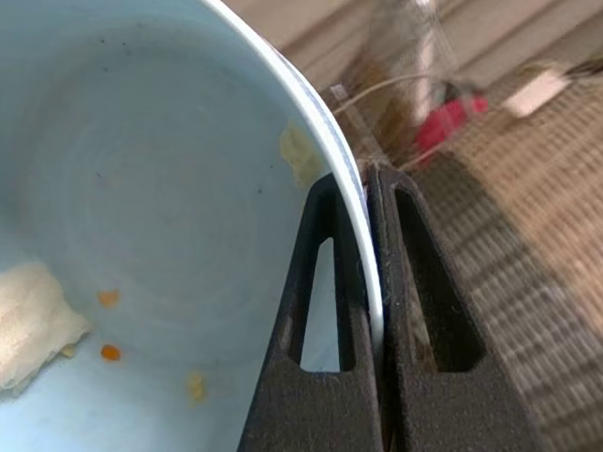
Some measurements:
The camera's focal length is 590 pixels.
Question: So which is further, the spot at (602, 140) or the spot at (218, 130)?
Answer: spot at (602, 140)

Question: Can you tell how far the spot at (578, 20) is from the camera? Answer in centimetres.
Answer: 125.7

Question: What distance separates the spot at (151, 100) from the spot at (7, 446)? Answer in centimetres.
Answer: 8.7

